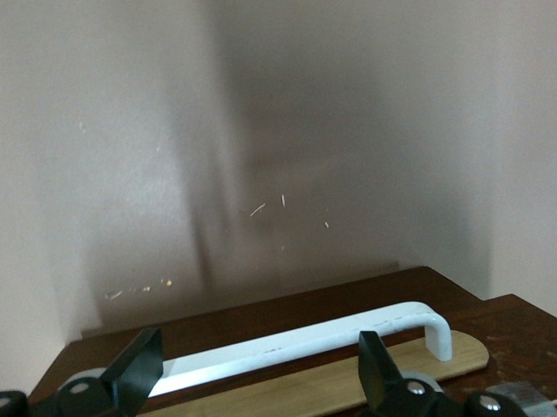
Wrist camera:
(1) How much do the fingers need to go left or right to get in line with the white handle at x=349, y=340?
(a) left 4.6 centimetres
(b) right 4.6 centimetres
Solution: b
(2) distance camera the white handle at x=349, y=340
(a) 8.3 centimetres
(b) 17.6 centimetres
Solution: b
